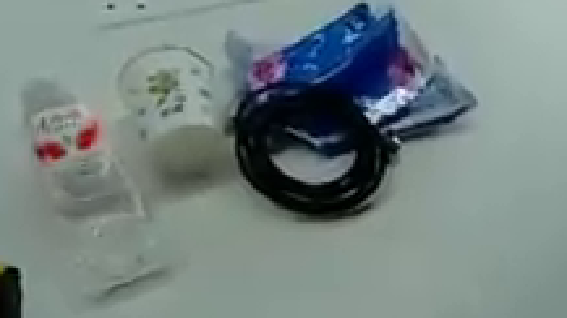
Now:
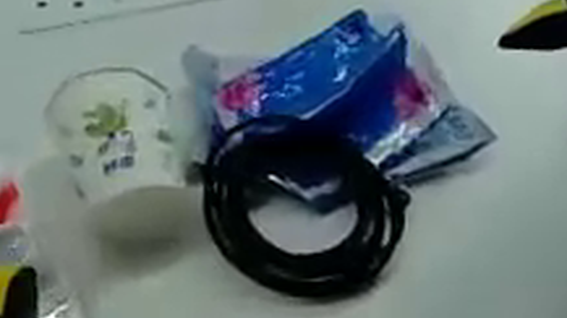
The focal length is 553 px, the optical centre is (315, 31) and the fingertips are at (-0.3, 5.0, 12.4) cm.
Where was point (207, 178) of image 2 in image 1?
[238, 129]
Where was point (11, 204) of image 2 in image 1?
[96, 136]
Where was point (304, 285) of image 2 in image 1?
[313, 206]
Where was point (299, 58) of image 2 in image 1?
[315, 41]
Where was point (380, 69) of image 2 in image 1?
[375, 47]
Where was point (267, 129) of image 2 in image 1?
[287, 92]
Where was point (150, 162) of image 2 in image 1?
[195, 110]
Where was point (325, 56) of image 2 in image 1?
[336, 39]
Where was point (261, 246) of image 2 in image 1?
[280, 178]
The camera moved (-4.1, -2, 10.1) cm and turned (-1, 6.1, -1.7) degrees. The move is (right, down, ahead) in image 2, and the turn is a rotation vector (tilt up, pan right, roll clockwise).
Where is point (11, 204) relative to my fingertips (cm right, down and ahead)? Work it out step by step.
Match in image 1: (96, 136)
Lens distortion: too large to triangulate
Depth by eye ≈ 20.4 cm
Right of the camera ≈ -13.1 cm
Down from the camera ≈ 7.5 cm
From the fingertips = (right, down, depth) - fingertips = (-13.1, 7.5, 20.4) - (-0.3, 5.0, 12.4) = (-12.8, 2.5, 8.0) cm
If I closed now, would that point be between the fingertips? no
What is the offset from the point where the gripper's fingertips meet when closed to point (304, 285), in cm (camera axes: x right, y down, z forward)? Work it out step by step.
Match in image 1: (313, 206)
Lens distortion: too large to triangulate
Depth by eye ≈ 26.3 cm
Right of the camera ≈ -0.6 cm
Down from the camera ≈ 13.1 cm
From the fingertips = (right, down, depth) - fingertips = (-0.6, 13.1, 26.3) - (-0.3, 5.0, 12.4) = (-0.3, 8.1, 13.9) cm
If I closed now, would that point be between the fingertips? no
